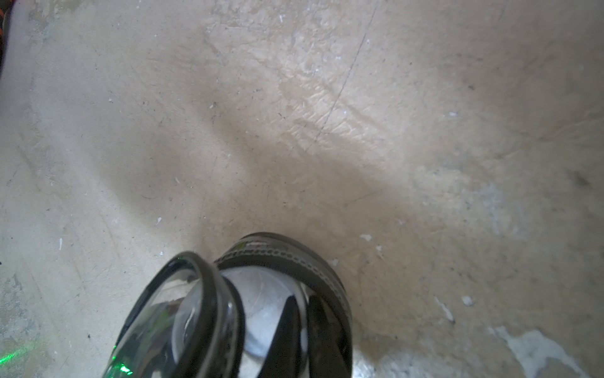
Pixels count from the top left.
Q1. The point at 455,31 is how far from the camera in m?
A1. about 0.095 meters

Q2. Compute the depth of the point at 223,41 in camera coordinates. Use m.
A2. about 0.130 meters

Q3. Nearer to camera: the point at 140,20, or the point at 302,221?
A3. the point at 302,221

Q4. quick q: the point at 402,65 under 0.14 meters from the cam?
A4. yep

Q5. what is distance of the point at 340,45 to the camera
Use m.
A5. about 0.109 meters

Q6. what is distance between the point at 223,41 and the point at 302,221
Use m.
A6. about 0.113 meters

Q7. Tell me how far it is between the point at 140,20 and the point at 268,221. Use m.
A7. about 0.166 meters

